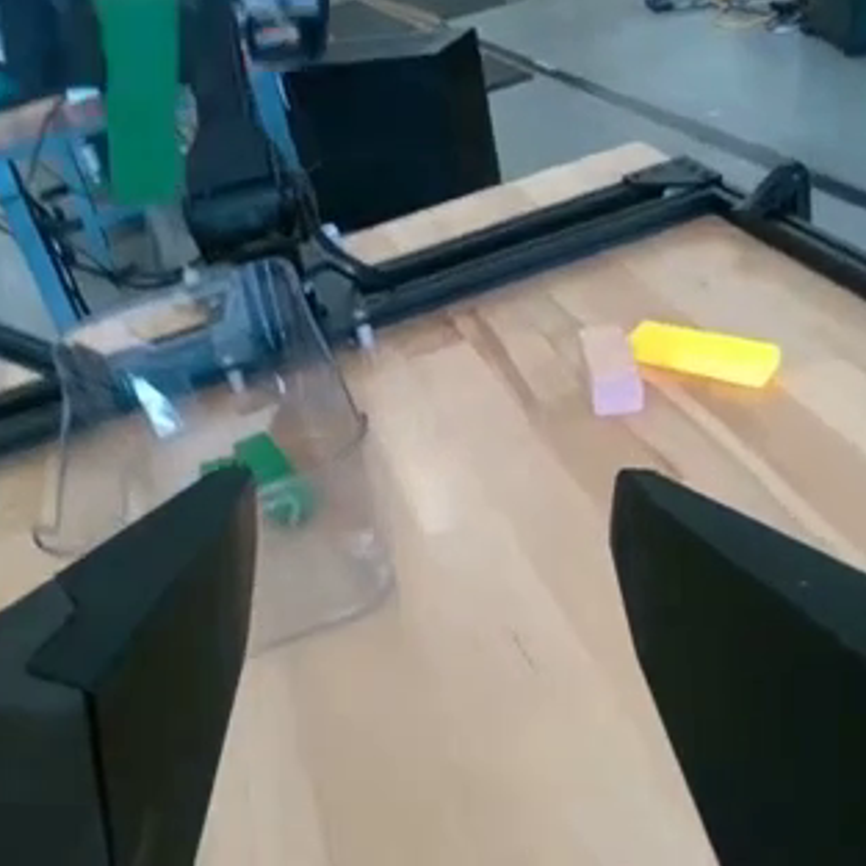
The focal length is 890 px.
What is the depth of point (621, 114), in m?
3.337
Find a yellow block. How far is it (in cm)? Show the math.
Position in the image: (712, 355)
Opposite edges: (628, 340), (775, 367)
Size in pixels = √((775 − 628)² + (367 − 340)²) = 149 px
Real size ≈ 9.1 cm
Depth = focal length × real size / size in pixels = 890 × 9.1 / 149 = 54.4 cm
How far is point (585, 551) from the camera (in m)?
0.464
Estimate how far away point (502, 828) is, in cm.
35.1
